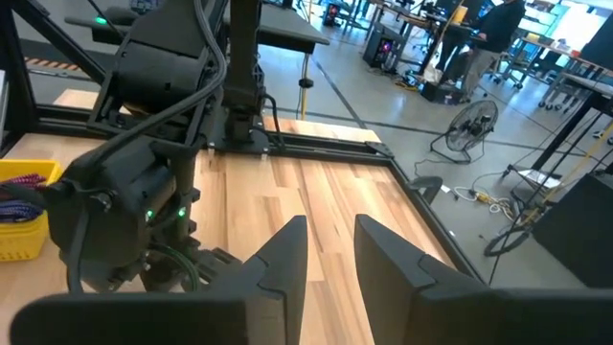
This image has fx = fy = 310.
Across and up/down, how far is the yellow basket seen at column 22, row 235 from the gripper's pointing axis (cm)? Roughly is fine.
It's 31 centimeters to the left and 12 centimeters down.
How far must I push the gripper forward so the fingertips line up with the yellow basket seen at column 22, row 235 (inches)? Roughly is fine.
About 7 inches.
